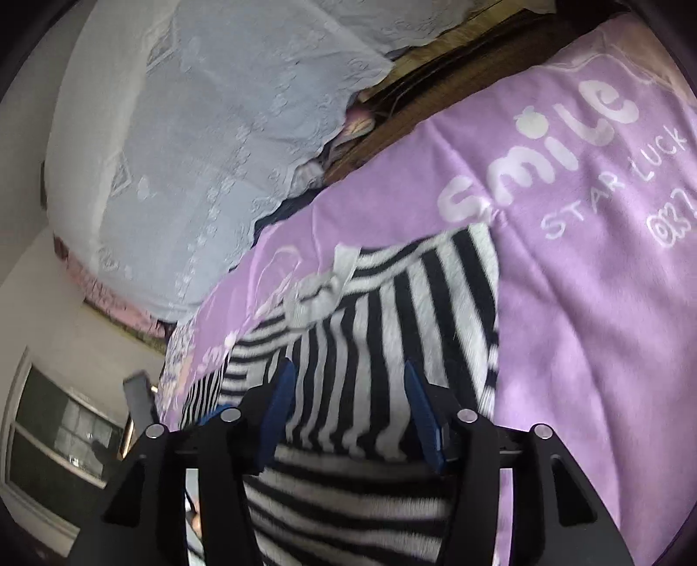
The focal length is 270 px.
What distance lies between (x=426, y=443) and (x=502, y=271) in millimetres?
132

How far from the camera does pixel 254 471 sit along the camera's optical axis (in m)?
0.064

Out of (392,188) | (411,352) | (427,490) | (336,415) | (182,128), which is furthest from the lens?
(182,128)

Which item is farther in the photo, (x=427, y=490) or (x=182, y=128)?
(x=182, y=128)

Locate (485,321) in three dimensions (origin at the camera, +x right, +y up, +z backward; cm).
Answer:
(7.8, -1.5, -14.0)

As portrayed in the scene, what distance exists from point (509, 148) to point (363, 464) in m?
0.287

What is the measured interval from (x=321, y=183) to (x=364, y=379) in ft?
1.797

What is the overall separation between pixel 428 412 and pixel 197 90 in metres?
0.735

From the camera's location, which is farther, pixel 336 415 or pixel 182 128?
pixel 182 128

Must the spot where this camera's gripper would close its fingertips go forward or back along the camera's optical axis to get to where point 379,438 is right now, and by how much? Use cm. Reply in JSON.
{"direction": "forward", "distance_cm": 2.9}

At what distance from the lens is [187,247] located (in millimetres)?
788

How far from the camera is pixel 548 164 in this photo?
157 millimetres

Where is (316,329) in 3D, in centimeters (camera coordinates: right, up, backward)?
(-3.5, -3.5, -28.4)

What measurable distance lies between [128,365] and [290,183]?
1.801m

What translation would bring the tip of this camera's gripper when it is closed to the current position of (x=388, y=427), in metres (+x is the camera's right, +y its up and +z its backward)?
(0.024, -0.048, -0.027)

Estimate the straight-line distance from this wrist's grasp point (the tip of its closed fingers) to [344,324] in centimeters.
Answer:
11.4

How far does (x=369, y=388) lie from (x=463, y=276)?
0.331 feet

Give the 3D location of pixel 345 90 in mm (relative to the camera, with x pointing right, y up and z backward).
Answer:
(-7, 396, -404)

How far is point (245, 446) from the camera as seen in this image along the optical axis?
6.7 cm

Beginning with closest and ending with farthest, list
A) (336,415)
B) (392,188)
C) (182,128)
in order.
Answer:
(336,415)
(392,188)
(182,128)

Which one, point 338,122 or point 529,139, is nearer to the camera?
point 529,139

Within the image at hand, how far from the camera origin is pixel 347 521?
0.124 meters

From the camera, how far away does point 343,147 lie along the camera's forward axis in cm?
53.8

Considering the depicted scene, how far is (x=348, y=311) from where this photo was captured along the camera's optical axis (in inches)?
10.02

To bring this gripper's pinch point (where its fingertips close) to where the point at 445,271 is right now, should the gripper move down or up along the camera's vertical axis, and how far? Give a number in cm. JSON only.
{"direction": "up", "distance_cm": 5.4}

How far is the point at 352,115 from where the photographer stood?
48.0cm

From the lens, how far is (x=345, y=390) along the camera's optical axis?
0.665 ft
